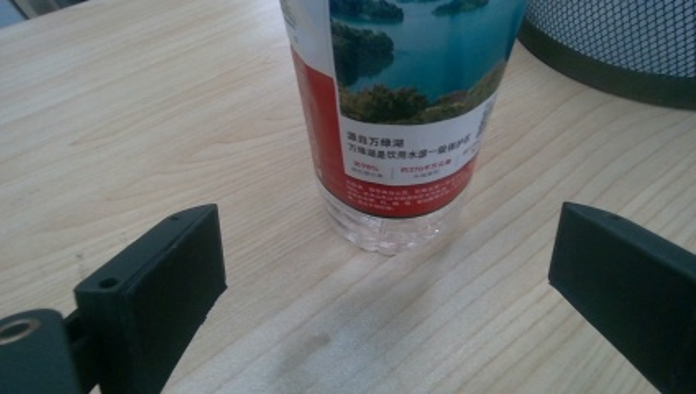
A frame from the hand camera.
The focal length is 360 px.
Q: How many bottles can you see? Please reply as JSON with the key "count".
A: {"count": 1}
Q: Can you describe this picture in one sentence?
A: A clear bottle with a red, white and blue-green label stands on a light wooden surface between two dark gripper jaws, with part of a black mesh container behind it.
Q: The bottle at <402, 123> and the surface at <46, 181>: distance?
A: About 0.209 metres, straight-line.
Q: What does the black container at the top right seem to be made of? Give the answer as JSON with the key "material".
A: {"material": "metal mesh"}
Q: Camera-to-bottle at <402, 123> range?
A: I'd say 0.092 metres.
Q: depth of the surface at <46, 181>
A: The depth is 0.196 metres.
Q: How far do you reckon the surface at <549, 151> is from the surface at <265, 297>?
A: Straight line: 0.160 metres.
